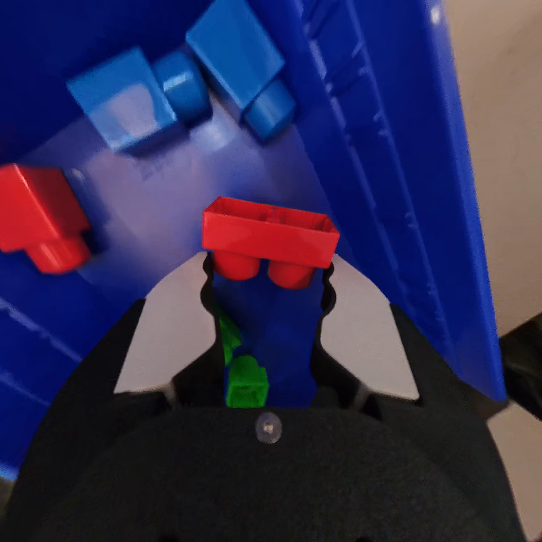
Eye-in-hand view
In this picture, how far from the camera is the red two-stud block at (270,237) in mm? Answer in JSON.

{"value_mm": 102}

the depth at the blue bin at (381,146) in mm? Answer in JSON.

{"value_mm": 101}

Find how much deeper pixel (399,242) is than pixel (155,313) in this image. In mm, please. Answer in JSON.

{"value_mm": 50}

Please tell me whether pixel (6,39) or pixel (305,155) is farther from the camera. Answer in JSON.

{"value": "pixel (305,155)"}

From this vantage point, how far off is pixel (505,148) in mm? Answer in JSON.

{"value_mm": 189}

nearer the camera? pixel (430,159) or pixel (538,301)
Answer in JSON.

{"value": "pixel (430,159)"}

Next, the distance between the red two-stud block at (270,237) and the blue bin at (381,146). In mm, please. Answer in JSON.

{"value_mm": 64}

